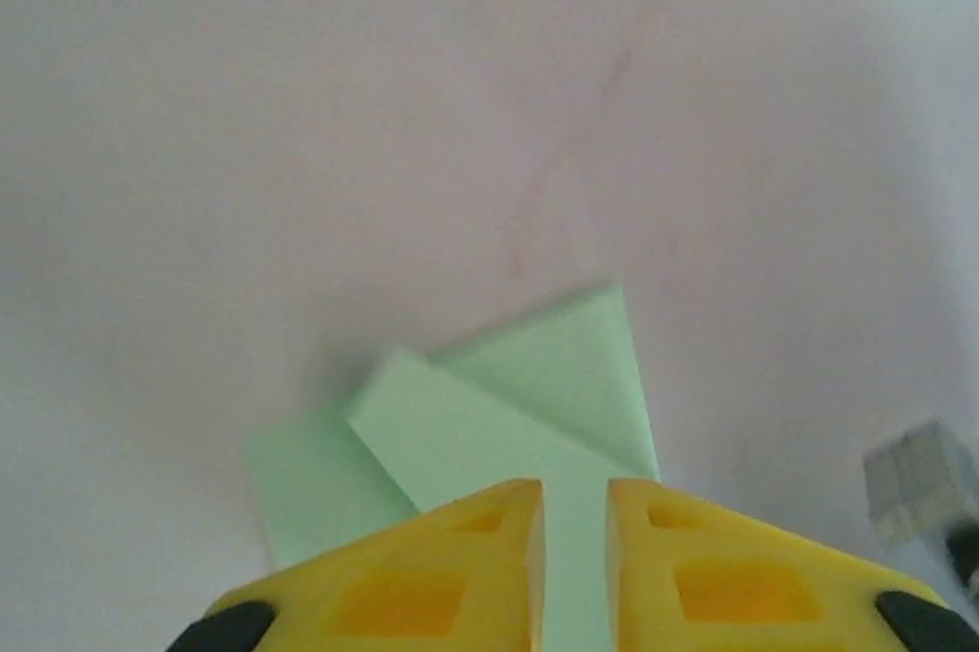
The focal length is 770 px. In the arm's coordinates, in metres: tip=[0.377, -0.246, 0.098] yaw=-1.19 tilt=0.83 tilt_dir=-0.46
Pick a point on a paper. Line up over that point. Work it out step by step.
Paper: at (519, 412)
Spot straight below the gripper: (330, 429)
Error right in the picture ≈ 0.047 m
Error up in the picture ≈ -0.001 m
Picture right, in the arm's axes = (cos(yaw), sin(yaw)) = (cos(-1.19), sin(-1.19)) = (0.372, -0.928)
Picture up, in the arm's axes = (-sin(yaw), cos(yaw)) = (0.928, 0.372)
Move = error right · picture right + error up · picture up = 0.047 · (0.372, -0.928) + (-0.001) · (0.928, 0.372) = (0.017, -0.044) m
New position = tip + move = (0.377, -0.246) + (0.017, -0.044) = (0.394, -0.290) m
Distance to move = √(0.017² + (-0.044)²) = 0.047 m
Lined up to begin with (within 0.02 m)? 0.047 ≥ 0.02, so no
